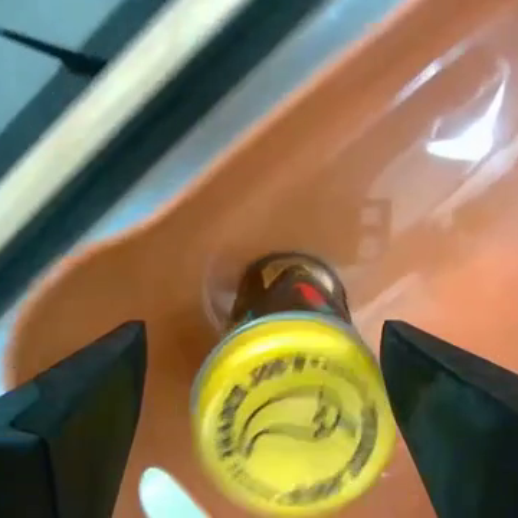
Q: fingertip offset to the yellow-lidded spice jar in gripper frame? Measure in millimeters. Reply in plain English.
Relative to the gripper's fingertips, the yellow-lidded spice jar is positioned 5 millimeters to the right, 9 millimeters down and 13 millimeters back.
